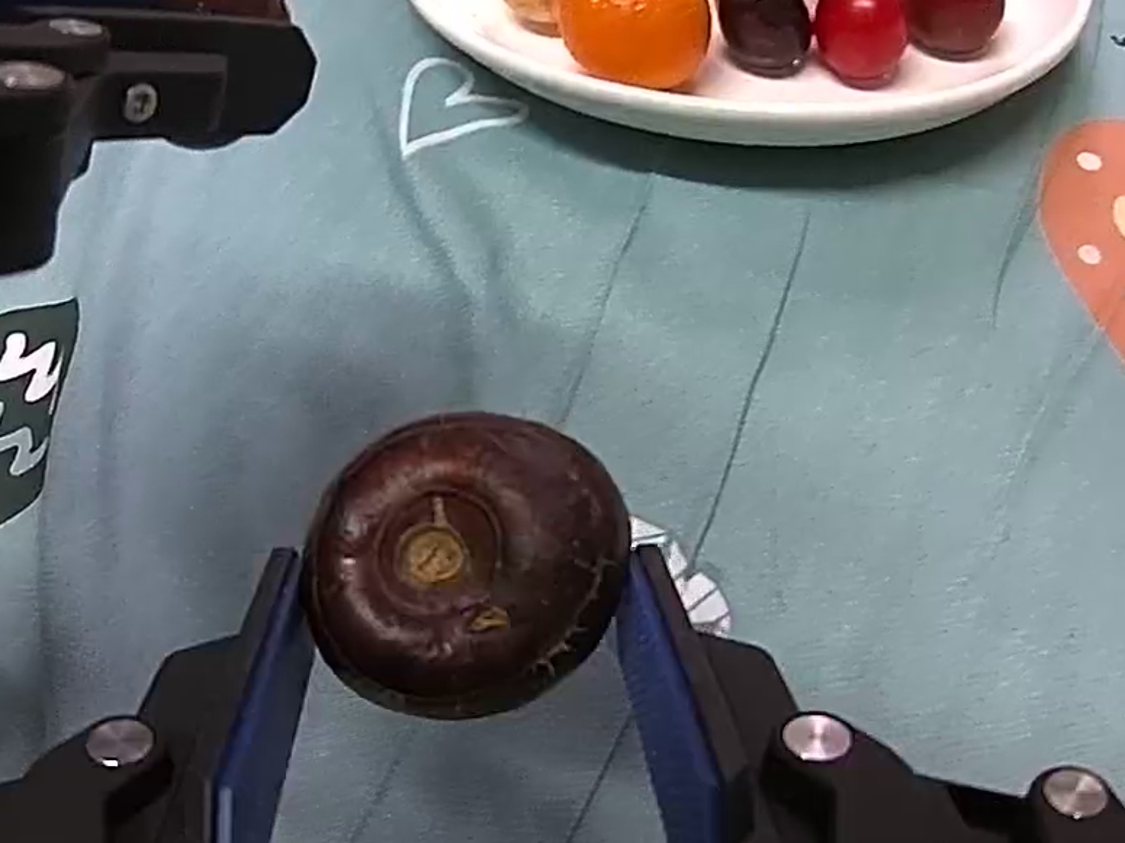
- the dark fruit at [471, 540] width (real): 4.0 centimetres
- the dark fruit at [471, 540] depth estimate: 10.9 centimetres
